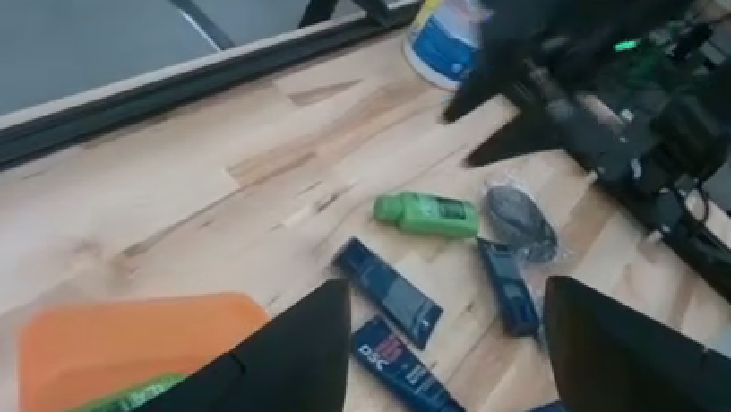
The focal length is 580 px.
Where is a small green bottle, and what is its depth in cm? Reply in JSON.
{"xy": [423, 214], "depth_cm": 53.2}
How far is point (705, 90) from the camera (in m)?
0.63
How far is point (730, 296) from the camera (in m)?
0.72
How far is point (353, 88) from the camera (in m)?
0.64
